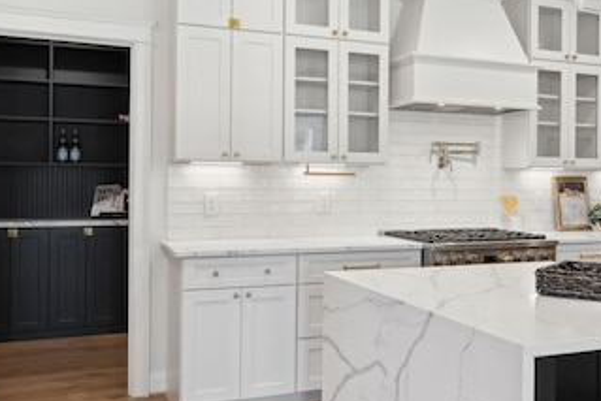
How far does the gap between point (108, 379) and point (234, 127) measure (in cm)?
185

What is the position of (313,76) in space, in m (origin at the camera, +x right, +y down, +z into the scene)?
(0.09, -0.76, 4.33)

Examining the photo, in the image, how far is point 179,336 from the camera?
151 inches

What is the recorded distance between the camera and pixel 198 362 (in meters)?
3.81

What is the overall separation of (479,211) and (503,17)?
137 centimetres

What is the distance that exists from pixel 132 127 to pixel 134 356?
1.35 metres

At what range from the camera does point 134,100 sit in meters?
4.27

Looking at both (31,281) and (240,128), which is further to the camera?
(31,281)

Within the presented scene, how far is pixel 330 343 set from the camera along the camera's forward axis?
2665mm

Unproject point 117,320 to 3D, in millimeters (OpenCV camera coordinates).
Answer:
(-1474, 979, 5972)

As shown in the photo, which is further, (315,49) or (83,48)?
(83,48)

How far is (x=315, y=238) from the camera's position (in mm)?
4539

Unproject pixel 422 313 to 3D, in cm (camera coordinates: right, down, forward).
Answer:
(35, 32, 198)

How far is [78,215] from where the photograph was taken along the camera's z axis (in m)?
5.99

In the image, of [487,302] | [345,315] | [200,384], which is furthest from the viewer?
[200,384]

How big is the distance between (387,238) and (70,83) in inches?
118

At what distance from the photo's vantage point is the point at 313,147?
14.3 feet

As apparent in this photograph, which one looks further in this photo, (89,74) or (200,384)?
(89,74)

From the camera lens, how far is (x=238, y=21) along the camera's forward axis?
13.4 ft

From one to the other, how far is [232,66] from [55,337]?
2934 mm

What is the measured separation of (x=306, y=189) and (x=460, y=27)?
1455mm

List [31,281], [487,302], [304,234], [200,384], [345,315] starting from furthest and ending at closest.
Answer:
[31,281]
[304,234]
[200,384]
[345,315]
[487,302]

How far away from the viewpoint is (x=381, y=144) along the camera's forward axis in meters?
4.45
